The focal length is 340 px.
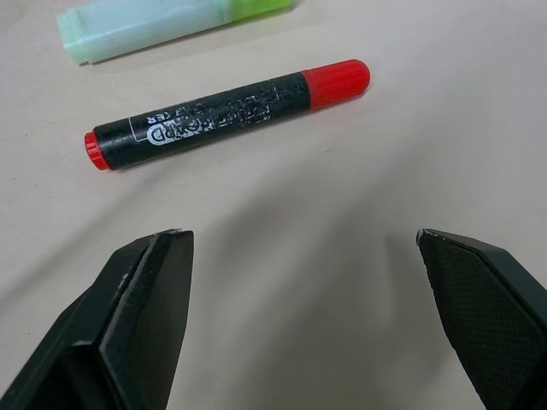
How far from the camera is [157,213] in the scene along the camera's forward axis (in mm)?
134

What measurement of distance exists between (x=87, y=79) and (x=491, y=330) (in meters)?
0.178

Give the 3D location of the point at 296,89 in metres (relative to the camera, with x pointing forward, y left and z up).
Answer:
(0.137, -0.011, 0.047)

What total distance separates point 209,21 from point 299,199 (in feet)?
0.308

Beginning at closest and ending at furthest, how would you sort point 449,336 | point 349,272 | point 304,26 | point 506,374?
point 506,374 < point 449,336 < point 349,272 < point 304,26

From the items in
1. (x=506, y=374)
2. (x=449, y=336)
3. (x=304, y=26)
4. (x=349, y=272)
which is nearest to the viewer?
(x=506, y=374)

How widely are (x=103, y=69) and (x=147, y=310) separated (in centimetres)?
13.7

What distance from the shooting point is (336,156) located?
5.81 inches

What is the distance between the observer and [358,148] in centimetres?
14.9

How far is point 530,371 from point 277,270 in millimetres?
78

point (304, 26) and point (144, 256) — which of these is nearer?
point (144, 256)

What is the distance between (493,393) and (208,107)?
120 mm

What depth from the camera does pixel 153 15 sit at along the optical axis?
0.147 meters

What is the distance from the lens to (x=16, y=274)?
120 mm

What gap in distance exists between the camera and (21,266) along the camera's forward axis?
12.1 centimetres

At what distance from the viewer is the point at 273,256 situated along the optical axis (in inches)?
4.99

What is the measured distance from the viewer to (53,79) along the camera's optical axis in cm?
15.4

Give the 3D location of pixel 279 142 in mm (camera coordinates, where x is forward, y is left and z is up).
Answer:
(149, -4, 28)

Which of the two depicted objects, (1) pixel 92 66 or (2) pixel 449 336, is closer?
(2) pixel 449 336

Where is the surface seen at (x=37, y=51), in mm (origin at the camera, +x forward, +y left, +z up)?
(159, 111, 73)

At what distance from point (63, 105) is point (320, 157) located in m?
0.117

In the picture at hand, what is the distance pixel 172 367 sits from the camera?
7.6 cm

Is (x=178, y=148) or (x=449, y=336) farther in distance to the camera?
(x=178, y=148)
